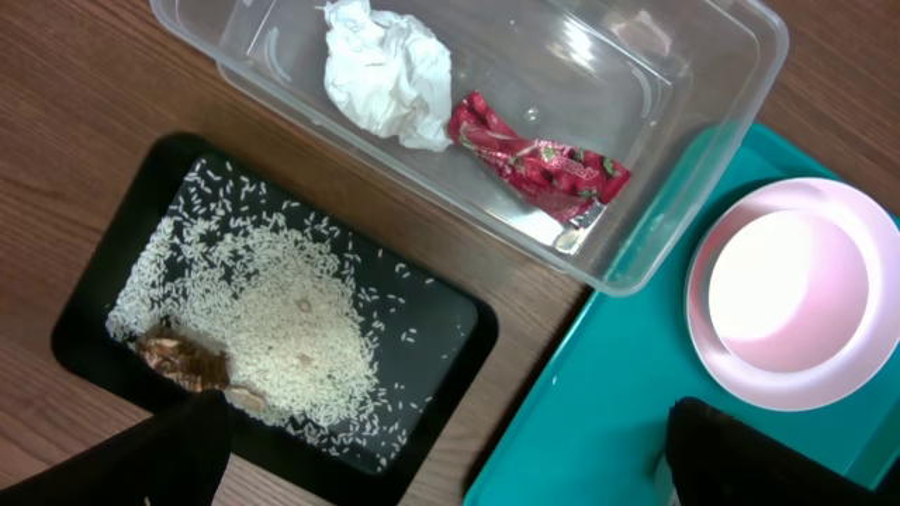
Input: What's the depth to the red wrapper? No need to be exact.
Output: I'd say 307 mm.
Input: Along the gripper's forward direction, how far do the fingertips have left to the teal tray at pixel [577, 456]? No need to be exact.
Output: Roughly 196 mm ahead of the tips.
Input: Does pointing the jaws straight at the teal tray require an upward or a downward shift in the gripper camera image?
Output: Looks like down.
